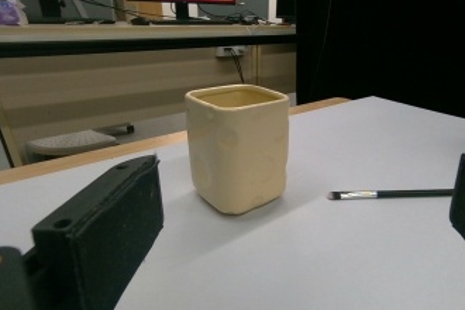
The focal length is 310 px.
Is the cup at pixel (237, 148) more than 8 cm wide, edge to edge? yes
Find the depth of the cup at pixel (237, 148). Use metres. approximately 0.268 m
